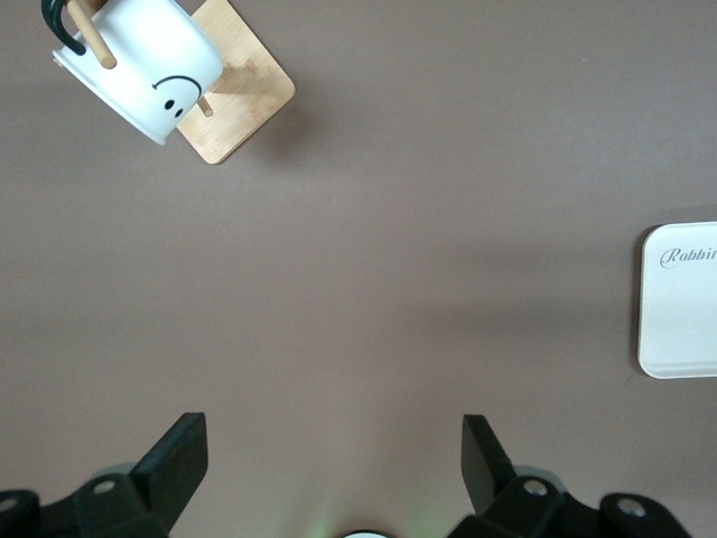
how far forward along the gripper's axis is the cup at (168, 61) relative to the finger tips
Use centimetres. About 17 cm.
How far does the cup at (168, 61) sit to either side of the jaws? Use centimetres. Roughly 13 cm left for the cup at (168, 61).
